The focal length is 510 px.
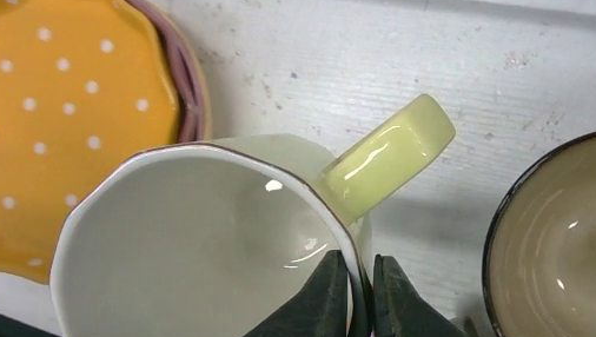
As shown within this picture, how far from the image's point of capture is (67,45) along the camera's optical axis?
0.350 m

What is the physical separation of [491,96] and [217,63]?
186 mm

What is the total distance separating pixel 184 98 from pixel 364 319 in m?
0.224

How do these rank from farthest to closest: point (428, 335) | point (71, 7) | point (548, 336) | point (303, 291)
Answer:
1. point (71, 7)
2. point (548, 336)
3. point (303, 291)
4. point (428, 335)

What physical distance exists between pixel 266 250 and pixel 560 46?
208 millimetres

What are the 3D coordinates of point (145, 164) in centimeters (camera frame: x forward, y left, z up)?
(13.6, 3.8, 0.1)

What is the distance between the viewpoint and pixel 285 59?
0.346m

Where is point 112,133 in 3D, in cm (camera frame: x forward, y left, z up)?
(33.6, 11.3, 2.1)

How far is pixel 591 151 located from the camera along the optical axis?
0.213 m

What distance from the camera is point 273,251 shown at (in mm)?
188

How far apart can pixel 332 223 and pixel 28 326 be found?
38.3cm

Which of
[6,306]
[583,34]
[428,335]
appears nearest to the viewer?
[428,335]

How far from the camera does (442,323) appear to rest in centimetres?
8.8

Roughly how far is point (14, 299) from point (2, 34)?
202mm

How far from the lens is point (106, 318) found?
15.0 cm

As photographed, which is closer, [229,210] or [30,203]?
[229,210]

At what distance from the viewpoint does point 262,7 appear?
355mm

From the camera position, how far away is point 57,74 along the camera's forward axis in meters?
0.352

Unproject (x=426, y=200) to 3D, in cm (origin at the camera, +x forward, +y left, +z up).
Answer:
(30.1, -7.8, -2.0)

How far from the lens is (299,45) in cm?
34.2

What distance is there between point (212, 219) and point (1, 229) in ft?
0.829

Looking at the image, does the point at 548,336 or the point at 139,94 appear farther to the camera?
the point at 139,94

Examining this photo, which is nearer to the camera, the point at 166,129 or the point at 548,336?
the point at 548,336
